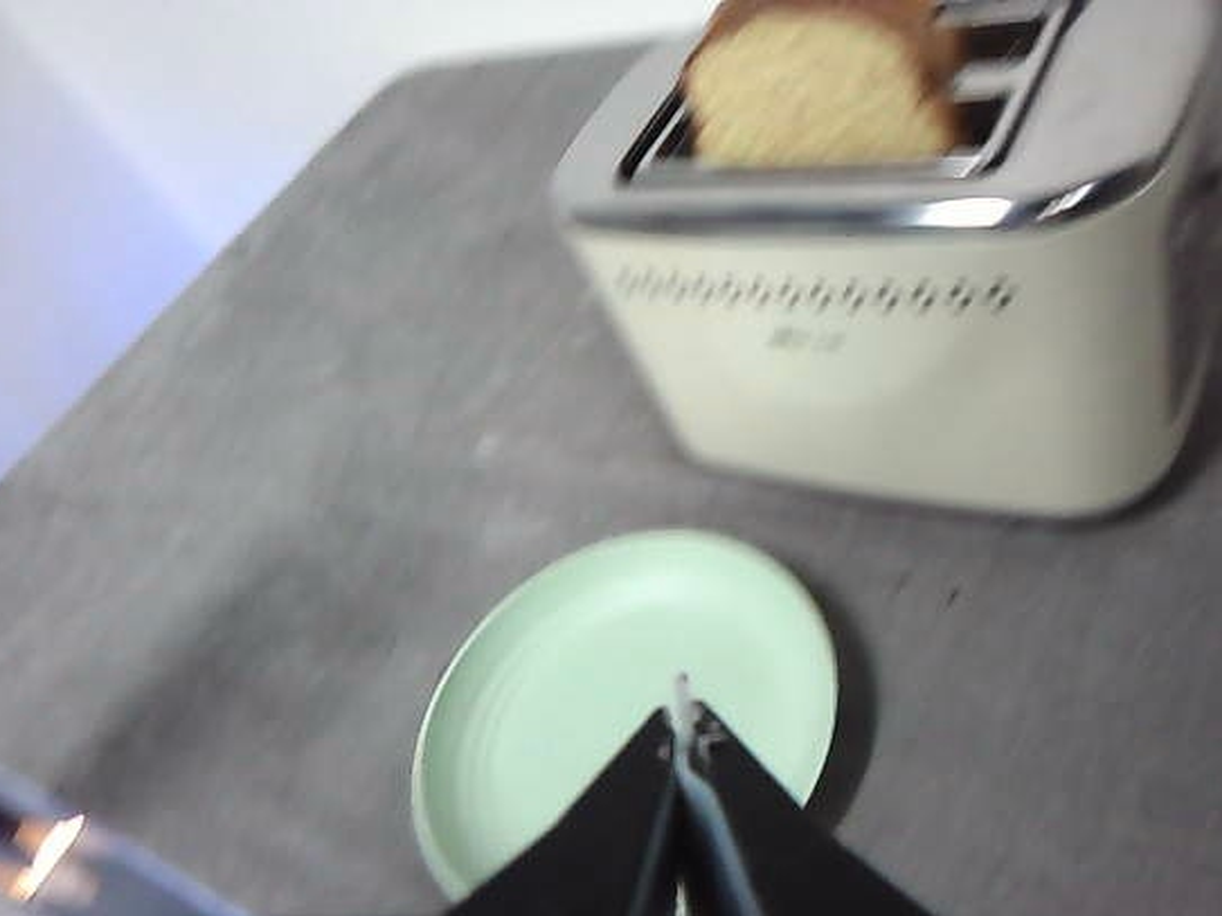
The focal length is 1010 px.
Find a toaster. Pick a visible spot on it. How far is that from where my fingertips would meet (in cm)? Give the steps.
Where the fingertips would meet: pixel (683, 732), depth: about 13.4 cm
Toaster: pixel (964, 327), depth: about 36.3 cm
Ahead = object depth - fingertip depth = 36.3 - 13.4 = 22.9 cm
Right of the fingertips: about 10.0 cm
Down from the fingertips: about -10.1 cm
Distance = sqrt(ahead^2 + right^2 + down^2) = sqrt(22.9^2 + 10.0^2 + (-10.1)^2) = 27.0 cm
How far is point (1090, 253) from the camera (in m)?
0.327
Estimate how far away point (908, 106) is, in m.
0.352
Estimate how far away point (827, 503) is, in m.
0.506
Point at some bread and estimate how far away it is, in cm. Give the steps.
Pixel: (804, 84)
Opposite edges: (683, 83), (948, 83)
Size in pixels = 948 - 683 = 265 px
True size: about 10.1 cm
Distance = focal length * true size / size in pixels = 1010 * 10.1 / 265 = 38.5 cm
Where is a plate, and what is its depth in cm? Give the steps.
Pixel: (547, 687)
Opposite edges: (417, 751), (829, 636)
Size in pixels = sqrt((829 - 417)^2 + (751 - 636)^2) = 428 px
True size: about 19.7 cm
Distance = focal length * true size / size in pixels = 1010 * 19.7 / 428 = 46.5 cm
